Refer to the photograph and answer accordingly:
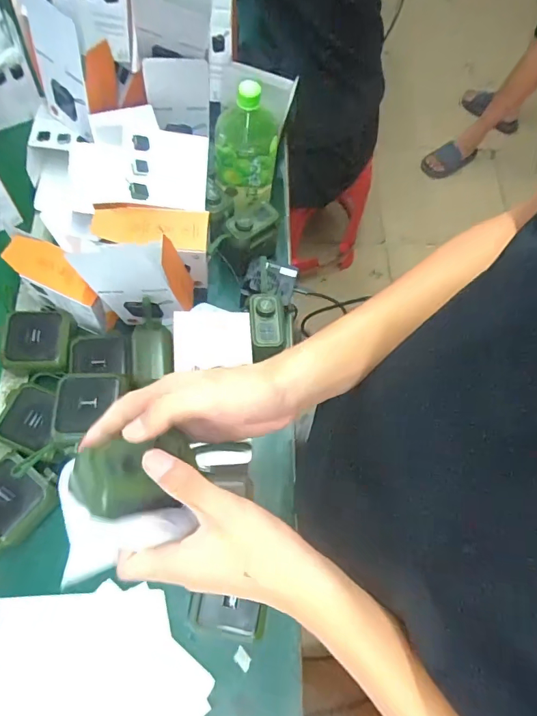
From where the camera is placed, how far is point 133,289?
1.732 ft

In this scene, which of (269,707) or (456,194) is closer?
(269,707)

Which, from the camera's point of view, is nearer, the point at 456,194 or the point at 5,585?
the point at 5,585

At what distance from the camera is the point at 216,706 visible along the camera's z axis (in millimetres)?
493

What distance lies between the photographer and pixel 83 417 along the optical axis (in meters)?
0.50

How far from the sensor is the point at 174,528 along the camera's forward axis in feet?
1.02

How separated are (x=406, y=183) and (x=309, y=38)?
1009 millimetres

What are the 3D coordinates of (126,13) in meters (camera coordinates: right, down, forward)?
(-0.194, -0.465, 0.606)

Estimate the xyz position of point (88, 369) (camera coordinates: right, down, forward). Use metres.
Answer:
(-0.253, 0.017, 0.593)

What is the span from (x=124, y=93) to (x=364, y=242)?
46.60 inches

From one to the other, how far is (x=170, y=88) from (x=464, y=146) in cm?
152.8

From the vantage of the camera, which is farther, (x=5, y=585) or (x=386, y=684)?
(x=5, y=585)

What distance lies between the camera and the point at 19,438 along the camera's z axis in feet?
1.77

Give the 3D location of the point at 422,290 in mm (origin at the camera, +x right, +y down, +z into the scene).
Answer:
(115, -50, 339)

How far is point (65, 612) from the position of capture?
0.52 metres

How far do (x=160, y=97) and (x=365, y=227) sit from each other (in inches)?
47.80

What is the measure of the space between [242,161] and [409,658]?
618 mm

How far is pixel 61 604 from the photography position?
1.720 ft

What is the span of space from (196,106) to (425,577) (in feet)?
2.42

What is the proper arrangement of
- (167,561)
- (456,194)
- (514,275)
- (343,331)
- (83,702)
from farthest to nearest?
1. (456,194)
2. (83,702)
3. (343,331)
4. (167,561)
5. (514,275)

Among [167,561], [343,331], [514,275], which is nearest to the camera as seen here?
[514,275]

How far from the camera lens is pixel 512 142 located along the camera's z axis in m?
1.96

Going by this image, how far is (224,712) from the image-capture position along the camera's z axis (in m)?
0.49
